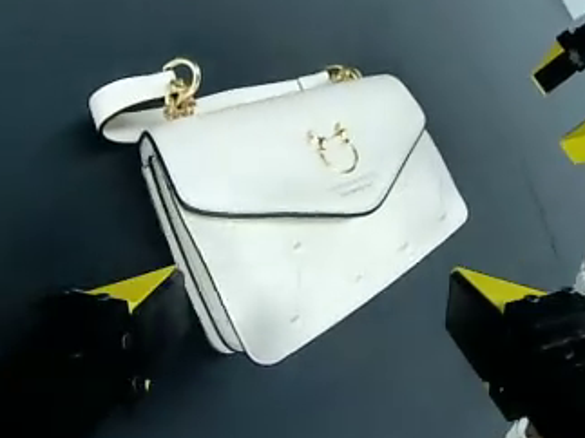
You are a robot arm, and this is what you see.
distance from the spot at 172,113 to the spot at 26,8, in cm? 15
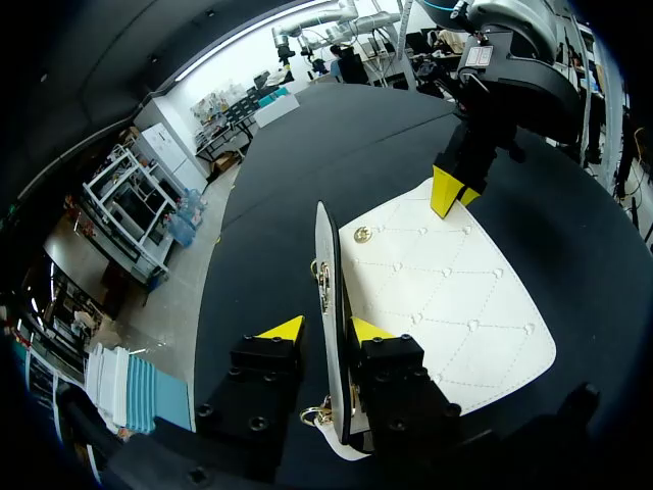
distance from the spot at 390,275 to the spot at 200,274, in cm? 238
